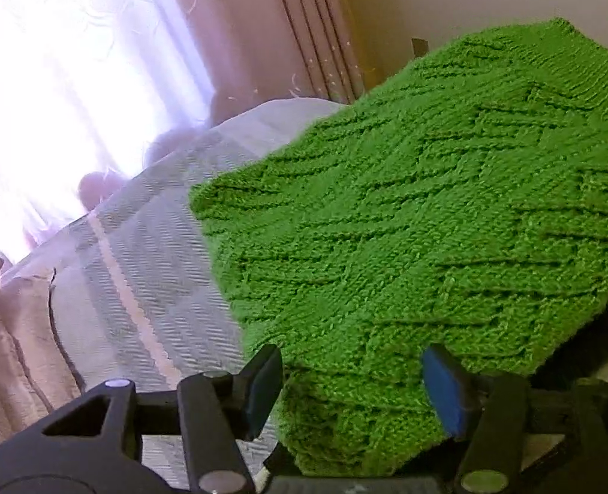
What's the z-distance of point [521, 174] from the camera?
Somewhere near 16.6 cm.
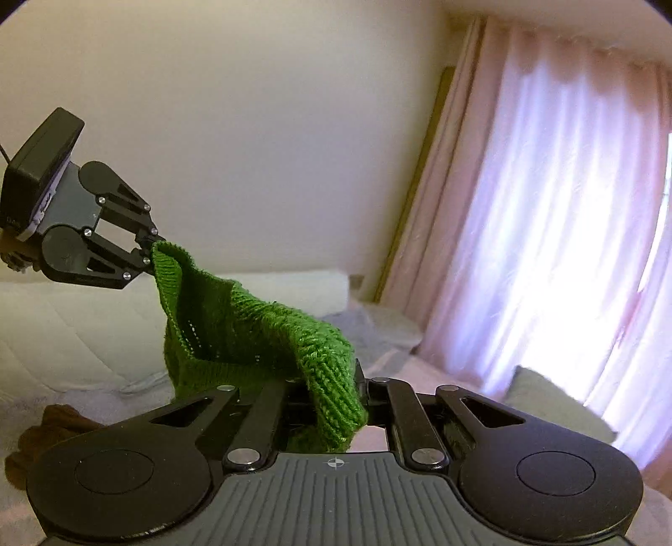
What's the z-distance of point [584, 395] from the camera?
Somewhere near 112.9 cm.
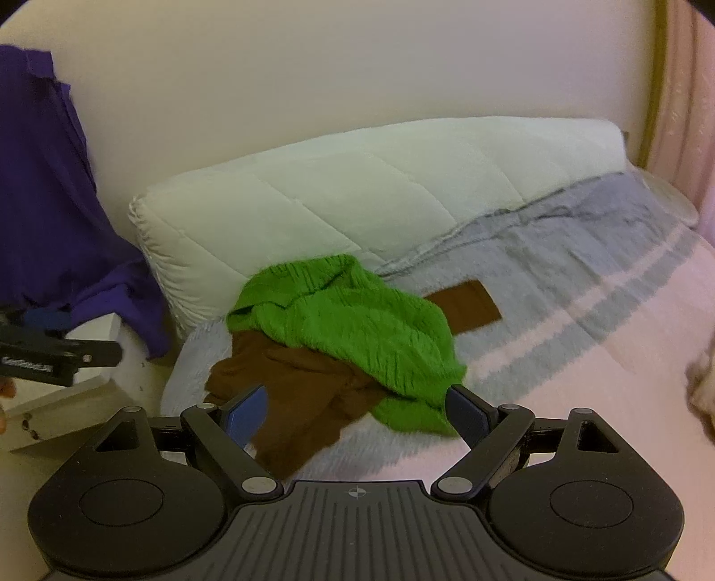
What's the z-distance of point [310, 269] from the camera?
Somewhere near 61.1 cm.
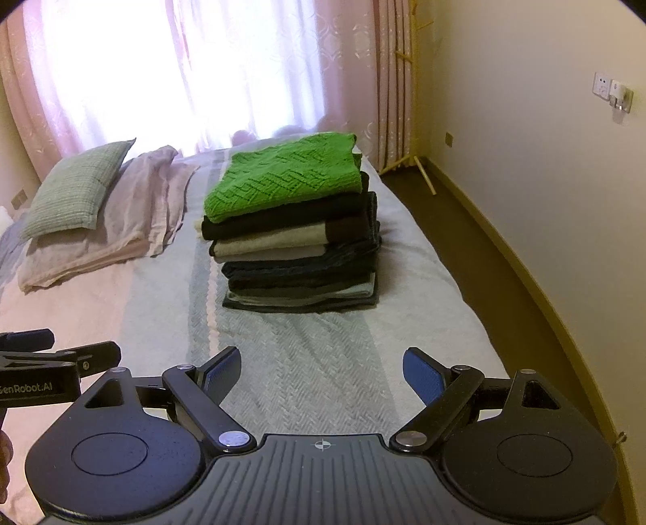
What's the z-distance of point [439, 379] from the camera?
Somewhere near 9.3 cm.
